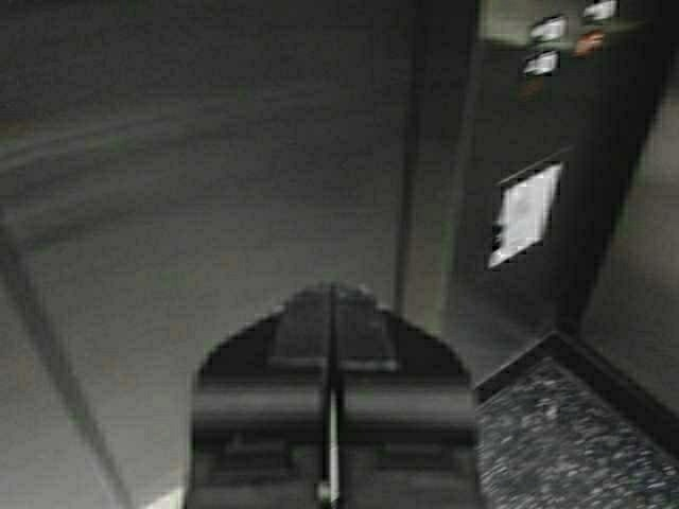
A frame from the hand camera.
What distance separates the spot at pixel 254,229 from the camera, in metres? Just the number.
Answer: 0.708
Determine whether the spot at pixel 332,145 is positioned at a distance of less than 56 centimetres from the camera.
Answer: nope
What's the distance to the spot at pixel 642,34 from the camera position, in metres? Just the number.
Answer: 0.766
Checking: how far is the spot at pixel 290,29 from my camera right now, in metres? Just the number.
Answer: 0.585
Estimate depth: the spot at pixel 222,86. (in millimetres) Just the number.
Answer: 583
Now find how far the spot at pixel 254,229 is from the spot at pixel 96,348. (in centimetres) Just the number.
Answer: 19.3
